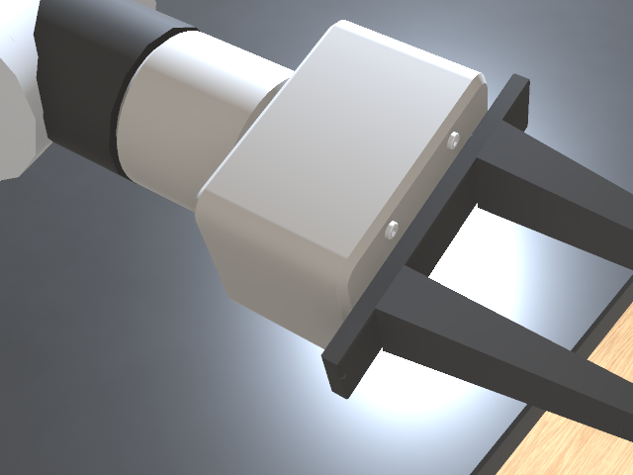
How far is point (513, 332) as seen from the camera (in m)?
0.282

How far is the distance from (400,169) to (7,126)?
14.0 centimetres

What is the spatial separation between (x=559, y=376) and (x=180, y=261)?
0.354 metres

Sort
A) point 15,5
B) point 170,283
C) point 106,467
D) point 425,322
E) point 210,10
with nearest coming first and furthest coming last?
point 425,322 < point 15,5 < point 106,467 < point 170,283 < point 210,10

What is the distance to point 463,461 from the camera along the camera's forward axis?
1.642ft

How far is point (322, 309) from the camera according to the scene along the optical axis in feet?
0.980

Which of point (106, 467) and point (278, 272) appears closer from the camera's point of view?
point (278, 272)

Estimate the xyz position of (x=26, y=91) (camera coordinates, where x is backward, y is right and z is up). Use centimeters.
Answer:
(-33.9, -9.2, 4.6)

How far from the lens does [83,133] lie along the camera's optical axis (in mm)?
341

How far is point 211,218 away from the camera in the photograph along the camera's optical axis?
0.296 m

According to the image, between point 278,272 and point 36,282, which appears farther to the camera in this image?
point 36,282

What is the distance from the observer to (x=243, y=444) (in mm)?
509

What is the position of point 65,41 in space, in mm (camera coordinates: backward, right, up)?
(-340, -80, 62)

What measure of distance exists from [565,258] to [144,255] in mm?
236

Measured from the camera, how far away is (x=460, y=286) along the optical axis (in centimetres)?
58.4

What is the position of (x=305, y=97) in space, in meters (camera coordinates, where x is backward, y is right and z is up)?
(-0.310, -0.003, 0.041)

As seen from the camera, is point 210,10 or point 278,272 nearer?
point 278,272

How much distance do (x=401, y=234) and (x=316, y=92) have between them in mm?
48

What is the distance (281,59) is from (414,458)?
342mm

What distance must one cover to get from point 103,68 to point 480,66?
45.0cm

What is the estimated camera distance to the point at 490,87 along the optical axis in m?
0.721

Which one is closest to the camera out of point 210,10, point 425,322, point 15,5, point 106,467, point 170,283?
point 425,322

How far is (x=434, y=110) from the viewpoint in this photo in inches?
11.86
